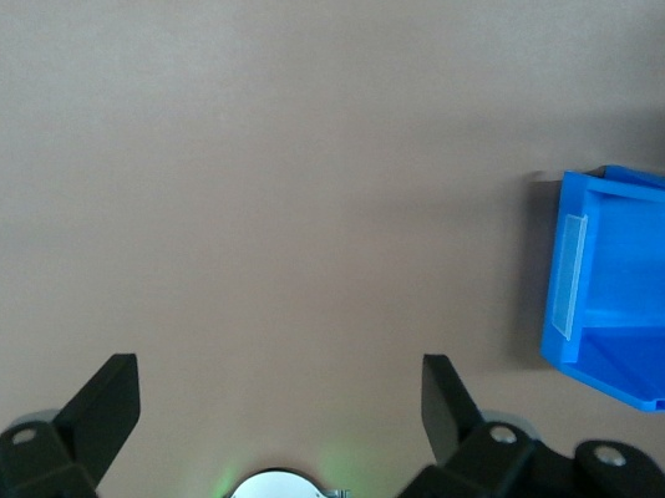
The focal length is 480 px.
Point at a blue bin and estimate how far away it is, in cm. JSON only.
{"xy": [624, 330], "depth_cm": 64.2}
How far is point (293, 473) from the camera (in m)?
0.706
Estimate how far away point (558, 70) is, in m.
0.558
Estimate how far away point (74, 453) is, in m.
0.113
